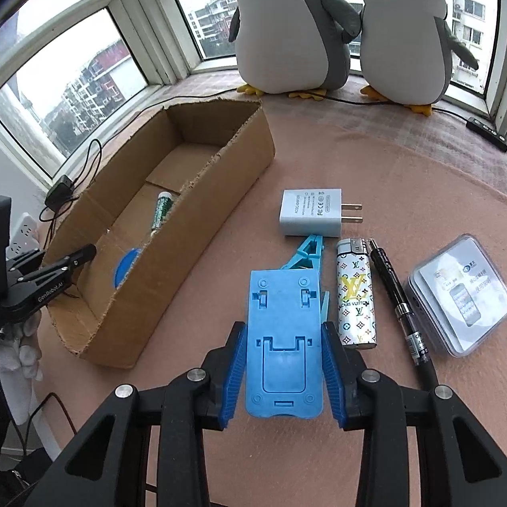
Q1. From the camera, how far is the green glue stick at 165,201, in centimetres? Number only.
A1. 23.1

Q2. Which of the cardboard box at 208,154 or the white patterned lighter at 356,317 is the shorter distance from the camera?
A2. white patterned lighter

